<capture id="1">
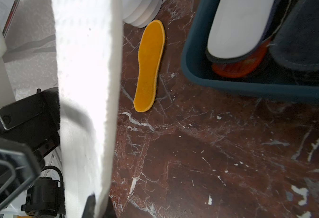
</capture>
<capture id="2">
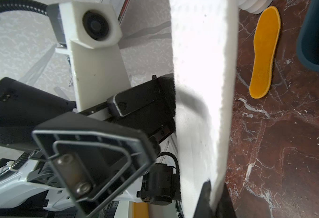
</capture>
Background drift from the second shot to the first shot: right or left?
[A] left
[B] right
A
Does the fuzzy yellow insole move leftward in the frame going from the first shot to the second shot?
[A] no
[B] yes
A
